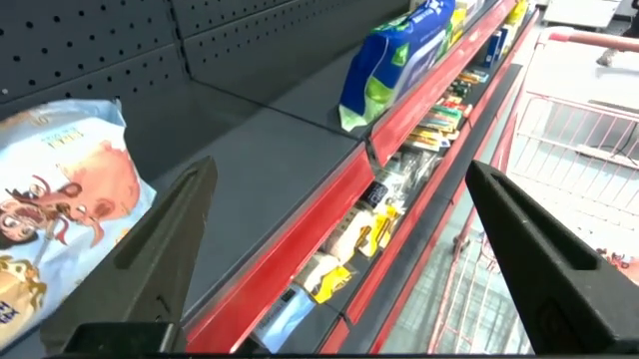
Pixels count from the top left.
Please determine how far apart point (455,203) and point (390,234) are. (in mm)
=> 791
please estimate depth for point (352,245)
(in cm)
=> 71.6
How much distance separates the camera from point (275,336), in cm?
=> 58.6
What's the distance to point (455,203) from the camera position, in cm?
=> 142.9
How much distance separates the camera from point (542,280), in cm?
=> 8.8
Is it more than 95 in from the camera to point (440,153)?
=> no
